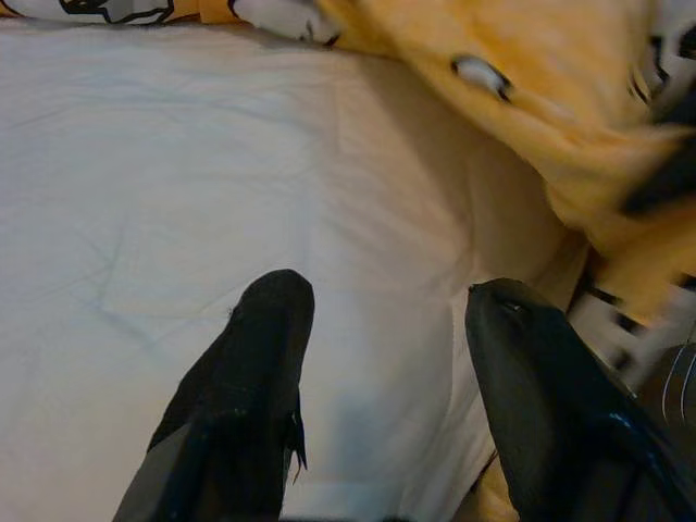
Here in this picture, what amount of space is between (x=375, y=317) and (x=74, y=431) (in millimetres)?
171

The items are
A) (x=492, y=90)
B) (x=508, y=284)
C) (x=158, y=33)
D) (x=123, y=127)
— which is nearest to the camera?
(x=508, y=284)

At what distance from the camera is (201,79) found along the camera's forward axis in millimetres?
387

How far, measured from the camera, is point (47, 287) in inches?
10.72

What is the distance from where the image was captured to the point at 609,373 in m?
0.066

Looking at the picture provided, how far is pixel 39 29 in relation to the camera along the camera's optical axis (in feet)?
1.449

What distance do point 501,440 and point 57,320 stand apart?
27.0 centimetres

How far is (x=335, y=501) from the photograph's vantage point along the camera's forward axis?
22.9 cm

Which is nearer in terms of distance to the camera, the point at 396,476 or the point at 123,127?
the point at 396,476

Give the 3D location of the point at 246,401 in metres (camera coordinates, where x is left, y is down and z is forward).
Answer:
(0.015, 0.019, 0.062)

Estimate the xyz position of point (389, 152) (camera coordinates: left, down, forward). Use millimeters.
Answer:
(-28, -85, 337)

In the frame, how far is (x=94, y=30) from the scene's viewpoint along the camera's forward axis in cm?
43.9

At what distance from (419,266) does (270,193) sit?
116 mm

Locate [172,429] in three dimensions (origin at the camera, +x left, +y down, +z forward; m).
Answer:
(0.025, 0.023, 0.062)

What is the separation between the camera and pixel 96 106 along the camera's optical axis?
370mm

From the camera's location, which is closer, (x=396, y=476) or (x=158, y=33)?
(x=396, y=476)

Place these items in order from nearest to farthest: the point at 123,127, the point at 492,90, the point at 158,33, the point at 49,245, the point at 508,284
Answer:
the point at 508,284, the point at 492,90, the point at 49,245, the point at 123,127, the point at 158,33

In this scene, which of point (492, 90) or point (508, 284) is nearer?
point (508, 284)

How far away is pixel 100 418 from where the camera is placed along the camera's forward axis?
0.750 ft

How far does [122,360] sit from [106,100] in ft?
0.808

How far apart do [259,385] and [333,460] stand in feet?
0.627

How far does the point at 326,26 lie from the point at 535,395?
42.0 cm

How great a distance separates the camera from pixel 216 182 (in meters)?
0.318
